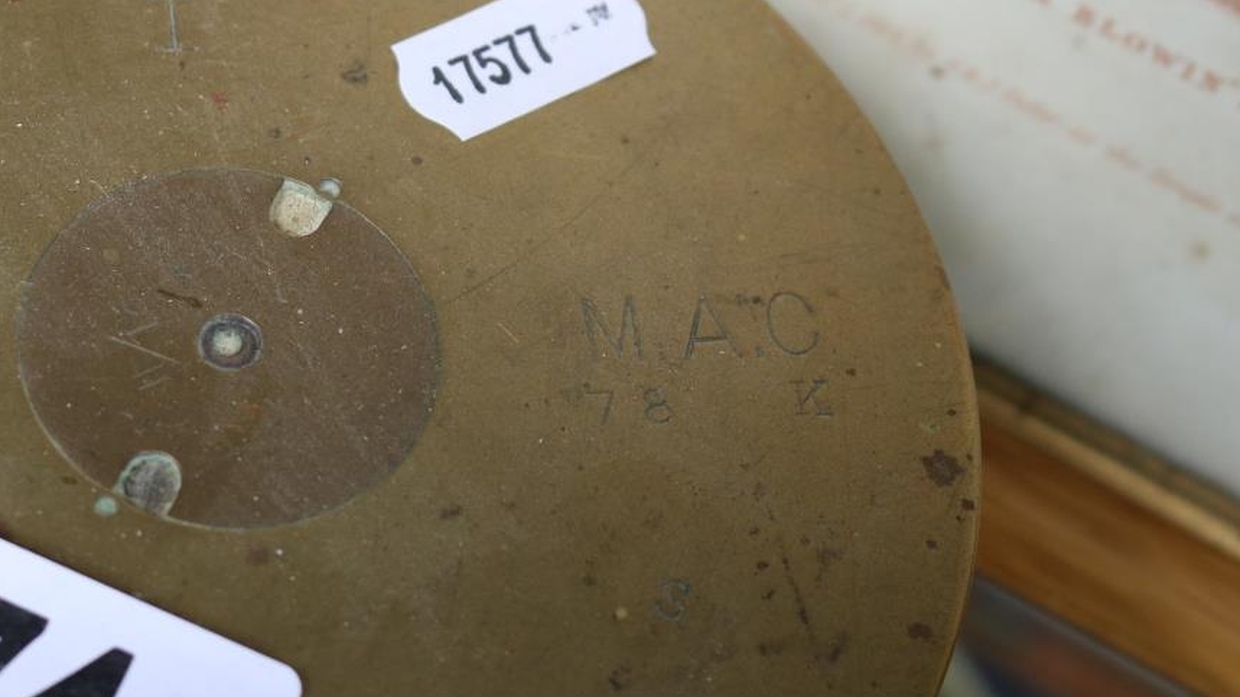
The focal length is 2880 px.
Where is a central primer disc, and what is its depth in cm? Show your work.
Position in the image: (227, 348)
Opposite edges: (19, 313), (430, 387)
Apparent size = √((430 - 19)² + (387 - 313)²) = 418 px
Real size ≈ 3.5 cm
Depth = focal length × real size / apparent size = 2880 × 3.5 / 418 = 24.1 cm
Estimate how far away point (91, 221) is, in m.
0.244
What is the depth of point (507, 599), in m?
0.232
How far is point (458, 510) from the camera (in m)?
0.236
